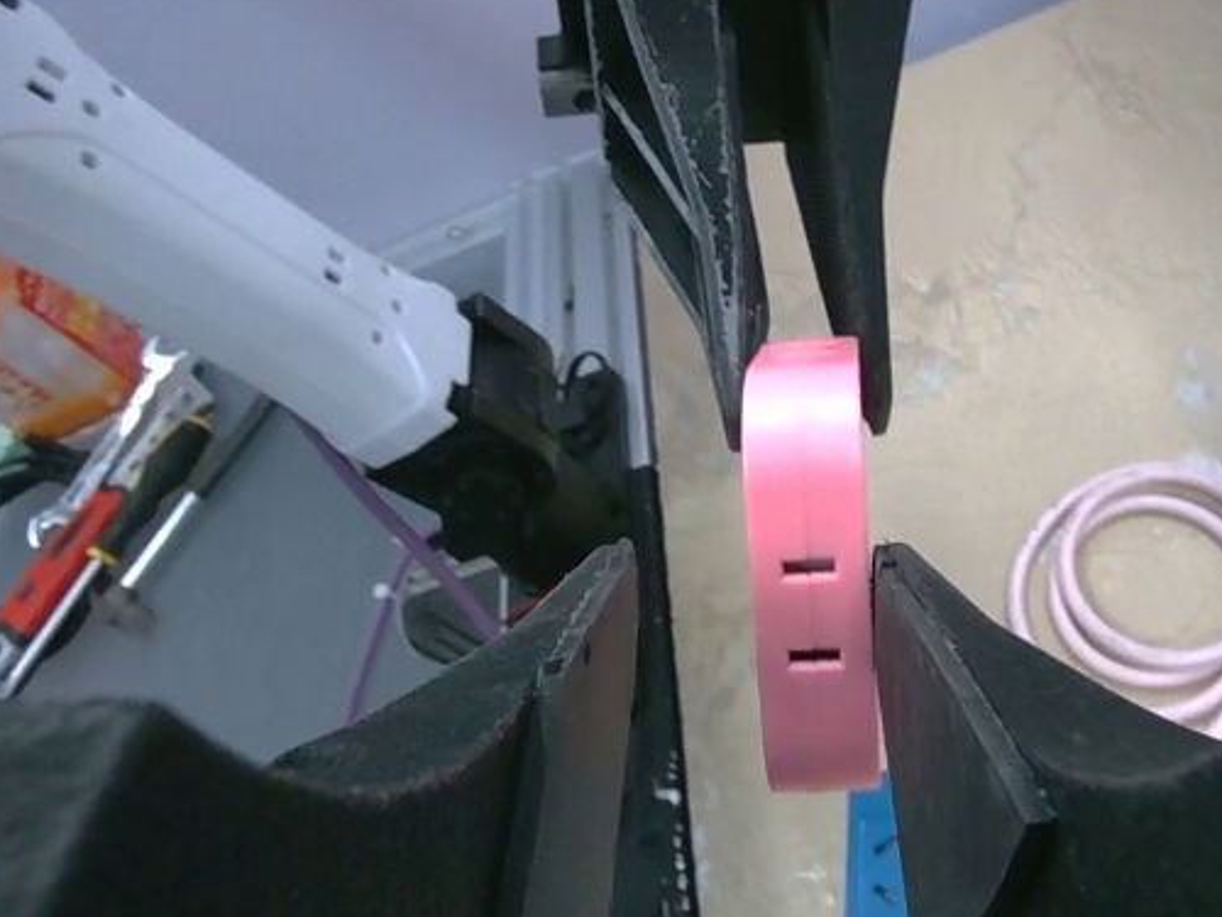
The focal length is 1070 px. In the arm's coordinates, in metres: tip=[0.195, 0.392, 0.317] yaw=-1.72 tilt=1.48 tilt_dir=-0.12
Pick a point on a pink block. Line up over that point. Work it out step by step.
Pink block: at (802, 394)
Spot straight below the gripper: (756, 541)
Gap right in the picture ≈ 0.011 m
Gap up in the picture ≈ 0.015 m
Picture right, in the arm's axes = (cos(yaw), sin(yaw)) = (cos(-1.72), sin(-1.72)) = (-0.149, -0.989)
Picture up, in the arm's axes = (-sin(yaw), cos(yaw)) = (0.989, -0.149)
Move = gap right · picture right + gap up · picture up = 0.011 · (-0.149, -0.989) + 0.015 · (0.989, -0.149) = (0.013, -0.013) m
New position = tip + move = (0.195, 0.392) + (0.013, -0.013) = (0.208, 0.379) m
Distance to move = √(0.013² + (-0.013)²) = 0.018 m
Lined up to begin with (within 0.02 m)? 0.018 < 0.02, so yes
